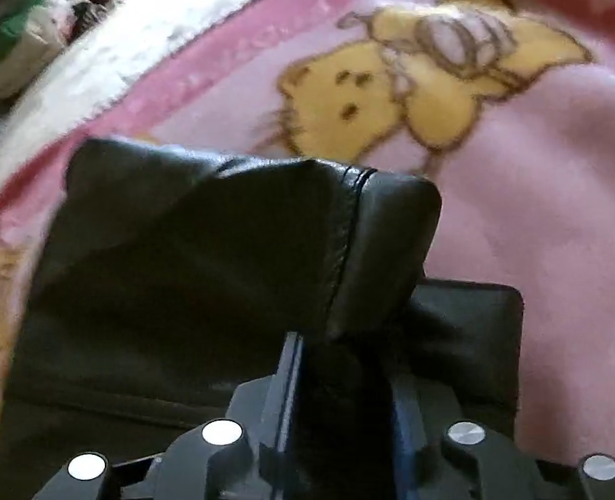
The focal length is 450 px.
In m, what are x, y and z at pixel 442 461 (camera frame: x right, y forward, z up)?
(0.024, 0.073, -0.039)

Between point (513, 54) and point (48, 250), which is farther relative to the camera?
point (513, 54)

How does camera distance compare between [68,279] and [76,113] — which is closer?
[68,279]

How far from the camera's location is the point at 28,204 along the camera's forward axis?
57.9 cm

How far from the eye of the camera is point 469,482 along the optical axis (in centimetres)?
6.7

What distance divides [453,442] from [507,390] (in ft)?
0.142

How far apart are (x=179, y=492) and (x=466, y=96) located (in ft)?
0.754

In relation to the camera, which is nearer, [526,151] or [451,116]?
[526,151]

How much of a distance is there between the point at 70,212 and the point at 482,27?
0.262 m

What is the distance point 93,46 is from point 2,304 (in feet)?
3.403

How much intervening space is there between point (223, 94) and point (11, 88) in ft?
6.195

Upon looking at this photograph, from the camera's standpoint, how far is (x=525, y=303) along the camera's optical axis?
151 mm

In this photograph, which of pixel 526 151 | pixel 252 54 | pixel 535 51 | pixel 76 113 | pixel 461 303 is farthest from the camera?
pixel 76 113

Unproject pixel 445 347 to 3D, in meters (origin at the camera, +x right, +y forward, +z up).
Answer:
(0.037, 0.116, -0.027)

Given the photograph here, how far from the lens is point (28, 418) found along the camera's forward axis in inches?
5.44

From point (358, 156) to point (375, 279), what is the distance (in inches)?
6.00

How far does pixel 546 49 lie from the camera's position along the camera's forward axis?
0.205m

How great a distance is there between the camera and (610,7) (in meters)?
0.184

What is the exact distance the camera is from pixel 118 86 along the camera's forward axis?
0.685m

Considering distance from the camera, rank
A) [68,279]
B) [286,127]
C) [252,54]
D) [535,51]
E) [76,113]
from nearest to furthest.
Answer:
[68,279] → [535,51] → [286,127] → [252,54] → [76,113]

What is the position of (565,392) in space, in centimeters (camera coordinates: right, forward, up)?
(8.4, 12.5, -4.8)

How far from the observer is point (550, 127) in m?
0.180

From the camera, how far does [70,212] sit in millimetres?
171
